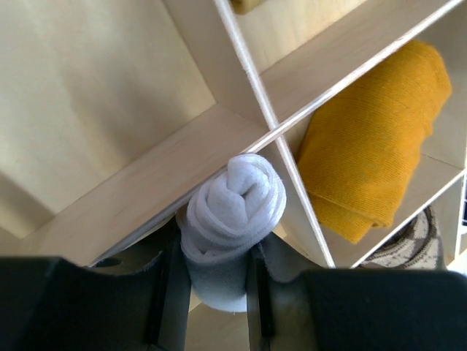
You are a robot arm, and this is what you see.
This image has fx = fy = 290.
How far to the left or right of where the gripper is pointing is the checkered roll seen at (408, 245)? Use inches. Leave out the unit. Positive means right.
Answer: 4.5
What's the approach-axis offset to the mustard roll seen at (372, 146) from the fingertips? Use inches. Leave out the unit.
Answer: 0.4
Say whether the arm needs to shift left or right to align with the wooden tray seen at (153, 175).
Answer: left
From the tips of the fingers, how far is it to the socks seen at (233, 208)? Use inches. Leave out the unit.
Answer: 2.2
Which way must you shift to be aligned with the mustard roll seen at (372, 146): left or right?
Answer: right
